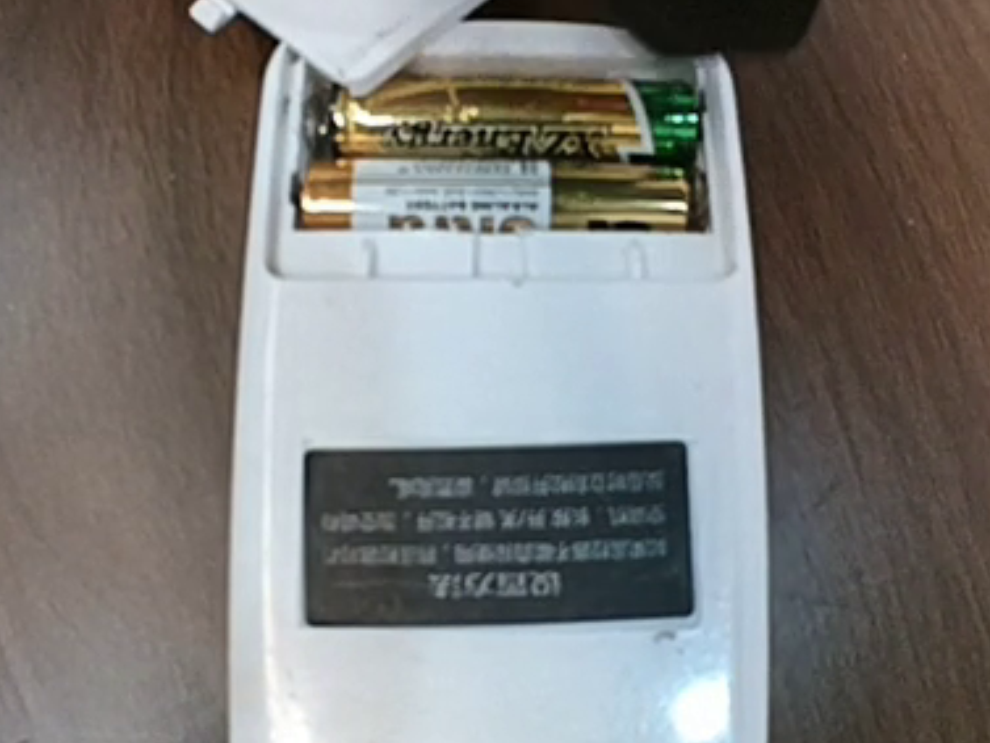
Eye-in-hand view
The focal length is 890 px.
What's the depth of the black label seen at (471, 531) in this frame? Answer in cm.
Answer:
8.2
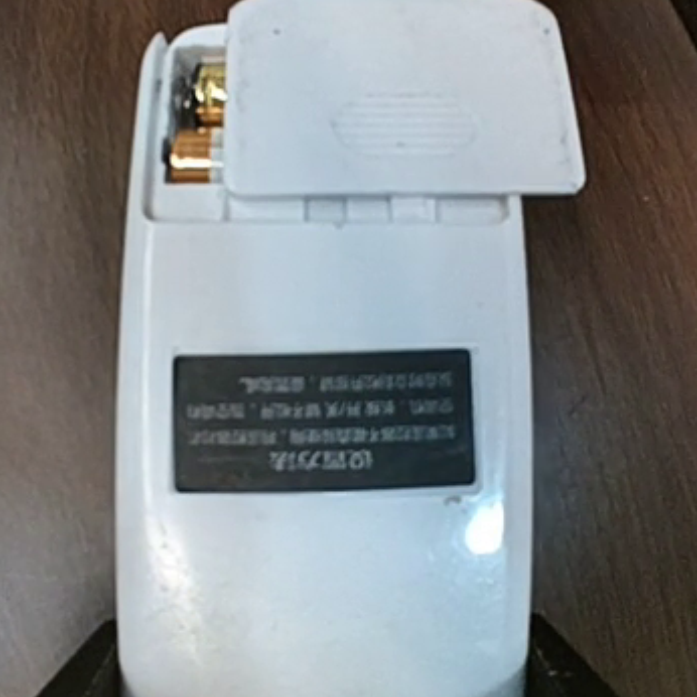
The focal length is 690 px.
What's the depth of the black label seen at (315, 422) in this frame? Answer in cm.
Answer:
8.2
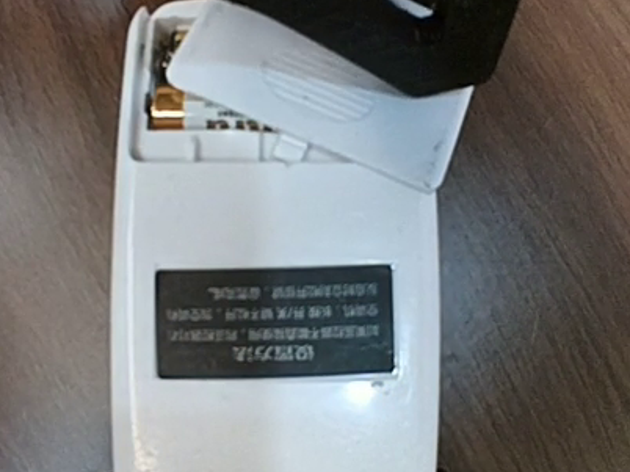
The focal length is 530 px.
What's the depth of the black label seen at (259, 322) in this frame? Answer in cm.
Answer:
8.1
